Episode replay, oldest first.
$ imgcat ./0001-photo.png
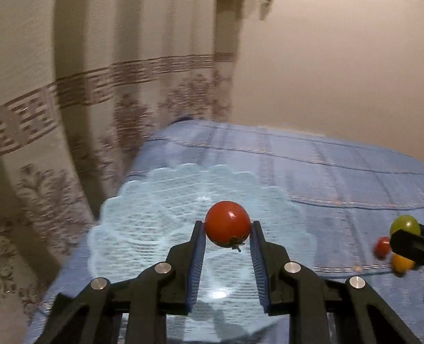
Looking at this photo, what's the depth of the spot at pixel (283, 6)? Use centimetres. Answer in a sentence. I'd say 82.6 centimeters.
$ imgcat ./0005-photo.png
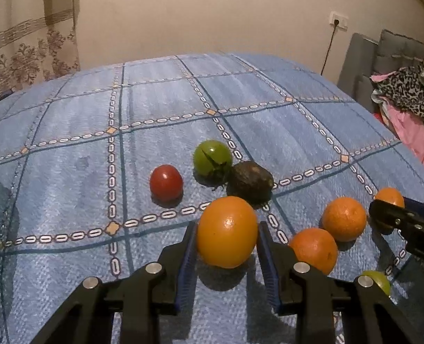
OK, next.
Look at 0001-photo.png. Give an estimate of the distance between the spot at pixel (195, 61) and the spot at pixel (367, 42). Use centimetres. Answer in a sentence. My estimate is 96.9 centimeters.
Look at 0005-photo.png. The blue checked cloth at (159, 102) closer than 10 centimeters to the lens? no
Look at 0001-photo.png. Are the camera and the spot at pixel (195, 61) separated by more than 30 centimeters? yes
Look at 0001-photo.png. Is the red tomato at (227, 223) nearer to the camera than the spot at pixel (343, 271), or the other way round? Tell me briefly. Looks like the red tomato at (227, 223).
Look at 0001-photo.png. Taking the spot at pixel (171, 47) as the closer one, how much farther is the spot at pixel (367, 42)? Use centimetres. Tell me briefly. 24.8 centimeters behind.
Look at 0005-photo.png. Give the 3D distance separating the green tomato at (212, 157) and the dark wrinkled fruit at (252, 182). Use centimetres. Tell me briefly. Around 3.9 centimeters, point to point.
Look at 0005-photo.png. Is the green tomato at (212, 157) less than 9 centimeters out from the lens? no
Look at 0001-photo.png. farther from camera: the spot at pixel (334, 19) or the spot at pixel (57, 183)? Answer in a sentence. That's the spot at pixel (334, 19).
